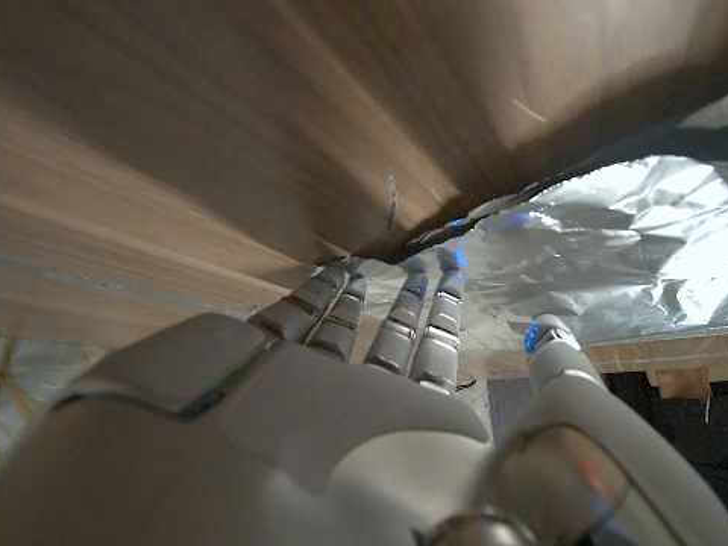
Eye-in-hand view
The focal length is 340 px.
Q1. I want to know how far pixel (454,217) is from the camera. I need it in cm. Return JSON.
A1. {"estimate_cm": 13.3}

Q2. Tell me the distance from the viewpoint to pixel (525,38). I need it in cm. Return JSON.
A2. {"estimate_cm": 7.3}

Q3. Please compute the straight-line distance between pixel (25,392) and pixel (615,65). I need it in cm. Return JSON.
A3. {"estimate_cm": 52.9}

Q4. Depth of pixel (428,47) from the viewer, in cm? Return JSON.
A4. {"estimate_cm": 7.8}

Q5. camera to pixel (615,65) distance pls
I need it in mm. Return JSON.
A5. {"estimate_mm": 76}

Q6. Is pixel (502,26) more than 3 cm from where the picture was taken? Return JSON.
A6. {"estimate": true}

